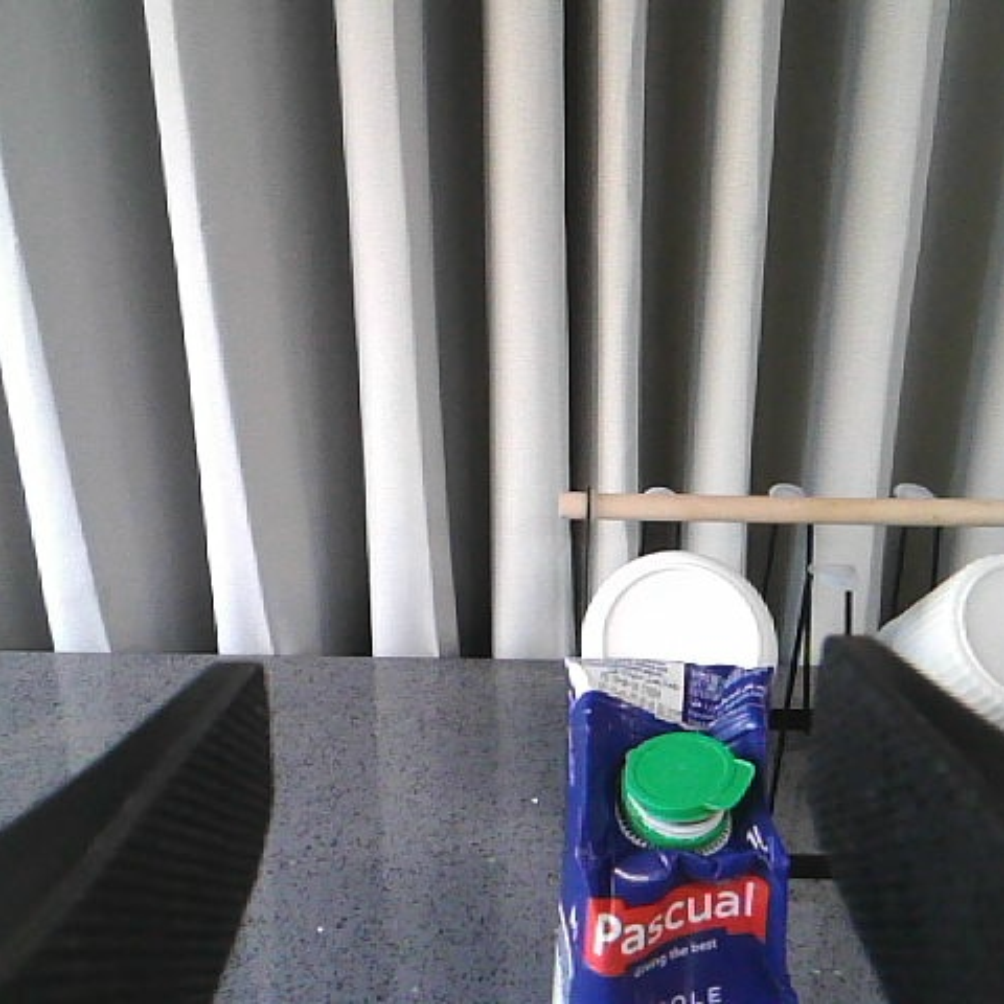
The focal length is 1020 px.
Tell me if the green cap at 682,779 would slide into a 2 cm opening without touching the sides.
No
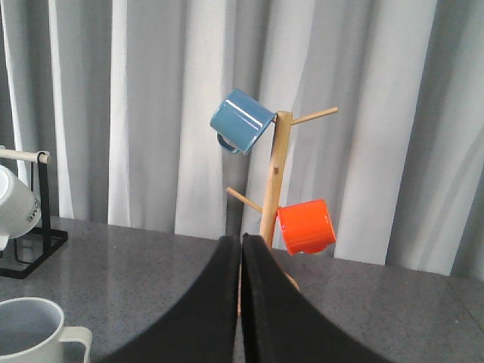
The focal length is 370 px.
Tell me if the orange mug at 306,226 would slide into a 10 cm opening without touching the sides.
Yes
